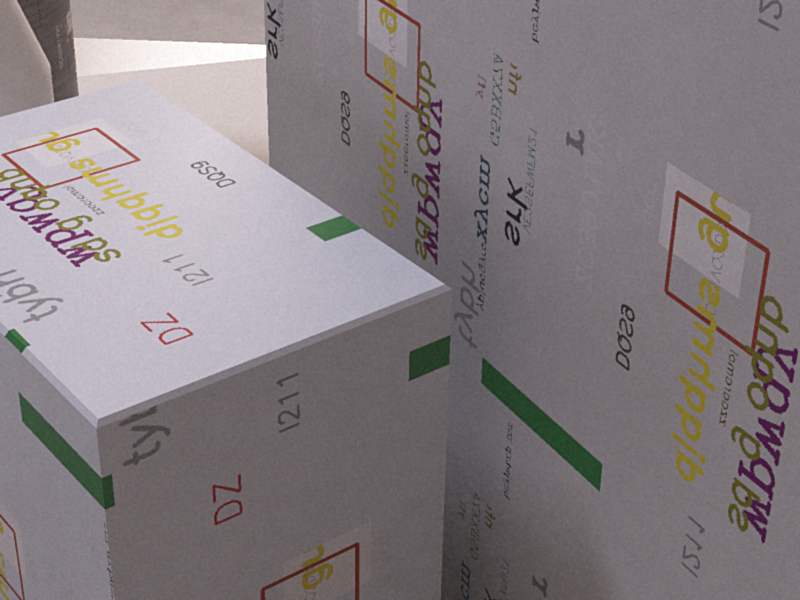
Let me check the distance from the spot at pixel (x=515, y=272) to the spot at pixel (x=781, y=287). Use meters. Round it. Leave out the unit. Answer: 0.06
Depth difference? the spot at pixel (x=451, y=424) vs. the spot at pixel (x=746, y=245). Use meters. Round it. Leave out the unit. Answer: 0.09
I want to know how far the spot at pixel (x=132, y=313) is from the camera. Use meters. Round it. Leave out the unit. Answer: 0.24
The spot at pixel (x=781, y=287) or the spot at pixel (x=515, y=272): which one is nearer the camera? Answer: spot at pixel (x=781, y=287)
